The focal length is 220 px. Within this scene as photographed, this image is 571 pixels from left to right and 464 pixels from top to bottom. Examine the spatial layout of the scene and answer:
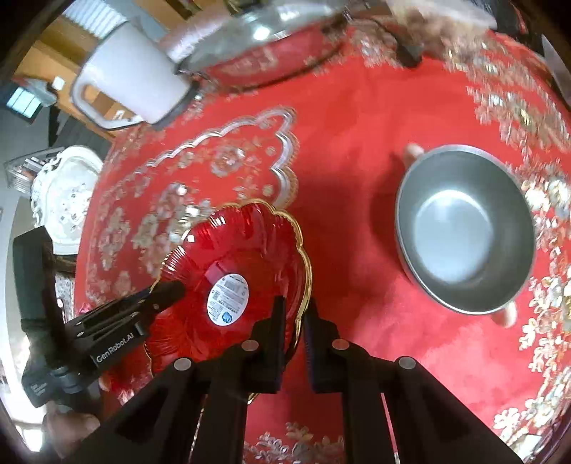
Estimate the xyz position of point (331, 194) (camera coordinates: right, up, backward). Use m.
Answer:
(0.033, 0.041, -0.174)

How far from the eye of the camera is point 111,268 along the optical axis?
30.0cm

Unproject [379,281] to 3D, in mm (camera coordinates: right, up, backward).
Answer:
(62, -25, -146)

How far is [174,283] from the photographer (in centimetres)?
17.2

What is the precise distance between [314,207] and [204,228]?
97 mm

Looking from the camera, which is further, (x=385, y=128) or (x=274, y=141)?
(x=274, y=141)

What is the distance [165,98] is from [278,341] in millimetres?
437

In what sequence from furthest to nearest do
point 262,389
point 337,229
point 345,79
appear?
point 345,79 → point 337,229 → point 262,389

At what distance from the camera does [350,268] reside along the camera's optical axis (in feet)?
0.510

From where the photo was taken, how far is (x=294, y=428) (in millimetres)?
138

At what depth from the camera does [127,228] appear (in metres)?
0.298

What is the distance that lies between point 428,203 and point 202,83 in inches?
17.85

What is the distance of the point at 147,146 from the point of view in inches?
13.64

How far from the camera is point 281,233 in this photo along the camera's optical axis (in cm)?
15.0

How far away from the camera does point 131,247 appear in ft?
0.917

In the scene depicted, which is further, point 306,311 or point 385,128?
point 385,128

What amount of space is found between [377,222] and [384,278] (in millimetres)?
41

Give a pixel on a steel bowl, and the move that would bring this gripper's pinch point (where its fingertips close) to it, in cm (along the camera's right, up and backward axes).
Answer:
(464,228), offset (12.4, 4.9, 0.7)
